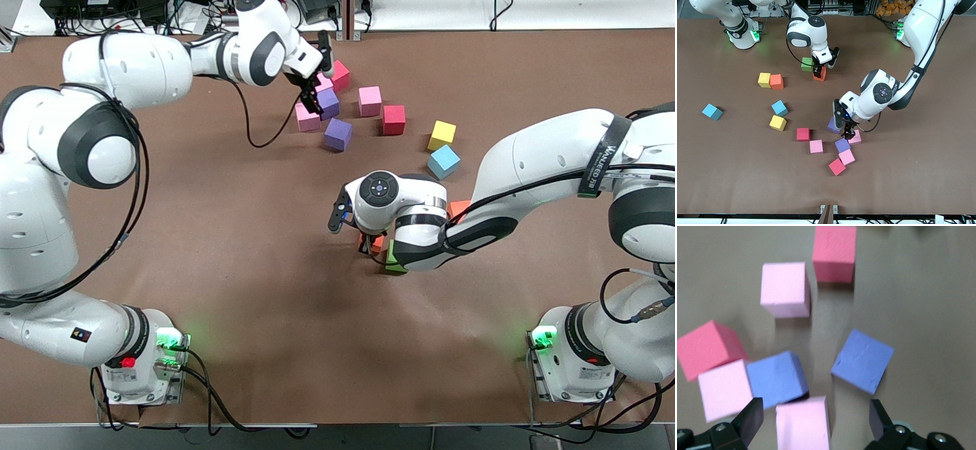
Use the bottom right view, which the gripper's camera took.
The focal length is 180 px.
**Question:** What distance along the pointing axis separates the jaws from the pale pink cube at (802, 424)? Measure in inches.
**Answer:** 1.8 inches

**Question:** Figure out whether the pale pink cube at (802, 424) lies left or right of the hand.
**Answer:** Left

